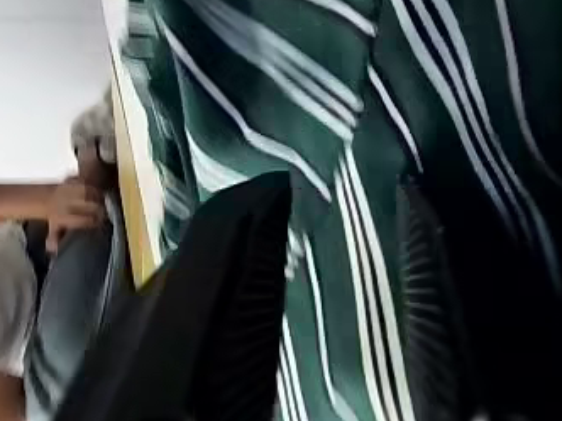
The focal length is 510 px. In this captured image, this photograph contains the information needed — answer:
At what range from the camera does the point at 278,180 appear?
9.0cm

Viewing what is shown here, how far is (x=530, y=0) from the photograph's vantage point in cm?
6.8

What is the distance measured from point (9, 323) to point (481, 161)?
1100 millimetres

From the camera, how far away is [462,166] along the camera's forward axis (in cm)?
8.4

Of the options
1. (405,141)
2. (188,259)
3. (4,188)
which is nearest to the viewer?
(188,259)

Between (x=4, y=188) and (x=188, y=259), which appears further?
(x=4, y=188)

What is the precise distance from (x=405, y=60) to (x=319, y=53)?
32 millimetres

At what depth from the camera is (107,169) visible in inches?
36.85

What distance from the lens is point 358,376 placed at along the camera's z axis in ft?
0.420

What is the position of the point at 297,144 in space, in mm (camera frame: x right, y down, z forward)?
(4, -18, 136)

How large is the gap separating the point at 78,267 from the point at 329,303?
819mm

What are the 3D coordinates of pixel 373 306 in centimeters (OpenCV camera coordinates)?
(2.1, 2.2, 11.8)

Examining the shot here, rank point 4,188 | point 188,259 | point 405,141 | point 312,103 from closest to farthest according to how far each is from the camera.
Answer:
point 188,259
point 405,141
point 312,103
point 4,188

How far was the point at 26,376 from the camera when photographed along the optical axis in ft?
2.858

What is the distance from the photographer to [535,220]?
2.93 inches

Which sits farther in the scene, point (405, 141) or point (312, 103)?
point (312, 103)

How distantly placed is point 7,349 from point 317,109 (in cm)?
105.6

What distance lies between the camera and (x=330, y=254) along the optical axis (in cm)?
13.1

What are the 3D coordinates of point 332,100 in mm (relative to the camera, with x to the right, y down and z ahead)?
(12, -26, 118)

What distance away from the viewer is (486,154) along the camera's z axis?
7.9 centimetres

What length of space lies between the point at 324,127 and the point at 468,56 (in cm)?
4.9
